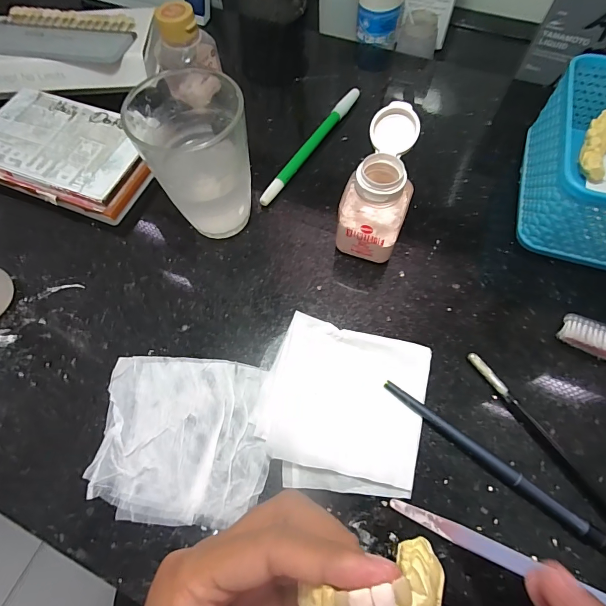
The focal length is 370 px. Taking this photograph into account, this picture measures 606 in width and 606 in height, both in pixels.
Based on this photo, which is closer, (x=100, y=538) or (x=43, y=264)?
(x=100, y=538)

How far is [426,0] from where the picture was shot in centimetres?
34.7

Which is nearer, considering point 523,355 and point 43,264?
point 523,355

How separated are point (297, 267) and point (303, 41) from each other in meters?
0.371

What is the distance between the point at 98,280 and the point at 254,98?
35.7 cm

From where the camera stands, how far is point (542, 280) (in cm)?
25.4

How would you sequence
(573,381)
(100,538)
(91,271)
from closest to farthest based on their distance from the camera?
(100,538), (573,381), (91,271)

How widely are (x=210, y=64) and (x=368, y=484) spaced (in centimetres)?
34.0

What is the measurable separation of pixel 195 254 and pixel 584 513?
0.284 meters

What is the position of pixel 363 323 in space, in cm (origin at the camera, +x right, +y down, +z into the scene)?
(4.0, 1.4, 24.5)

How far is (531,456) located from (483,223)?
0.161 m

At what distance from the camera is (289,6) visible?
0.414m

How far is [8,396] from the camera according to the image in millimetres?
231

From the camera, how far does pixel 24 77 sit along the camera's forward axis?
1.058ft

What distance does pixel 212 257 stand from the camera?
27.0cm

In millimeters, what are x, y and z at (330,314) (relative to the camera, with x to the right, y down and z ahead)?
(19, 8, 248)

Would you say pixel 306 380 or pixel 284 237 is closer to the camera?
pixel 306 380

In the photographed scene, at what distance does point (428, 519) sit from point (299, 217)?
0.213 metres

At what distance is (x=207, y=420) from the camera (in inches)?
8.74

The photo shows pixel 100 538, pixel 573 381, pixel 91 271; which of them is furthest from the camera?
pixel 91 271

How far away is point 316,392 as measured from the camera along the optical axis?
8.64 inches

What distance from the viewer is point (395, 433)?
0.210 metres

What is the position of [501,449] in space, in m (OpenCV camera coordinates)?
(0.114, 0.084, 0.209)
